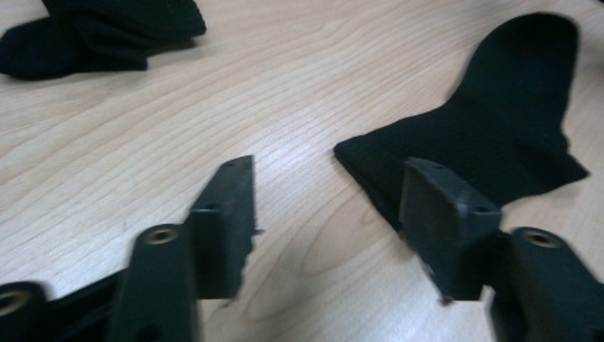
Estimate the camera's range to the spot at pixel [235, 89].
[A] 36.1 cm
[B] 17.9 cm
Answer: [B] 17.9 cm
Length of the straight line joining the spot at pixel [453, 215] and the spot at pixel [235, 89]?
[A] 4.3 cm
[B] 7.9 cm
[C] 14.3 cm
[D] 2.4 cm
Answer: [C] 14.3 cm
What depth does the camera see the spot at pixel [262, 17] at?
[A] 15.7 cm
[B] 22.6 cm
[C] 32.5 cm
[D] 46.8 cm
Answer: [B] 22.6 cm
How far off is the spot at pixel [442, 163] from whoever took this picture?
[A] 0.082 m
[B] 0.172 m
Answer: [B] 0.172 m
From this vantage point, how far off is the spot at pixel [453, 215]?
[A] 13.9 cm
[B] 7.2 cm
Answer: [B] 7.2 cm
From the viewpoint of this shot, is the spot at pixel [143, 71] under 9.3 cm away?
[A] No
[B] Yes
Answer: [A] No
